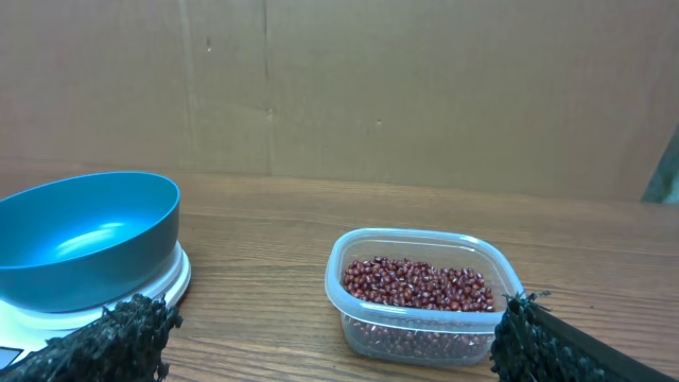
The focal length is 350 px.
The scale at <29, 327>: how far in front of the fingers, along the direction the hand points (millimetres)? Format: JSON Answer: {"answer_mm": 132}
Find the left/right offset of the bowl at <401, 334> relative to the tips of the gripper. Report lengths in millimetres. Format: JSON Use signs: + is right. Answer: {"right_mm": 49}
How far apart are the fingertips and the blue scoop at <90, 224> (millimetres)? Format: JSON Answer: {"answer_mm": 389}
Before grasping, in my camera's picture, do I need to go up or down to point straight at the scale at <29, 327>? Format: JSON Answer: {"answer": "down"}
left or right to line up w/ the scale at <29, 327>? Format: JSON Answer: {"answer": "left"}
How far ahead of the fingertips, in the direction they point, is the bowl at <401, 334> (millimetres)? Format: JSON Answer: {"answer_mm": 121}
